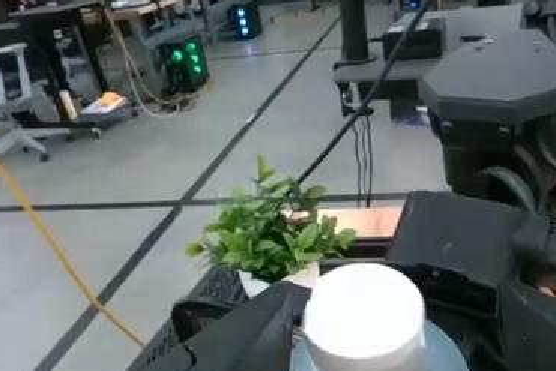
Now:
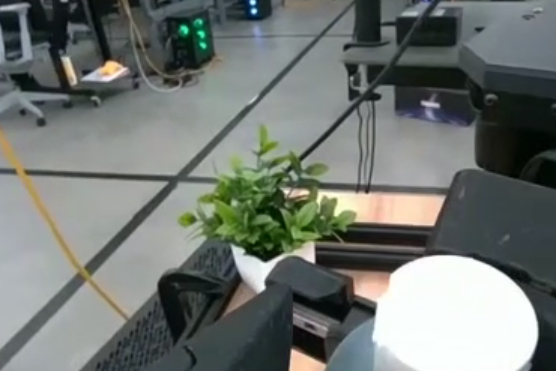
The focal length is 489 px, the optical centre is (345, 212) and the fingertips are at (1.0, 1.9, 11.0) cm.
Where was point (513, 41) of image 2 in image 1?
[463, 73]
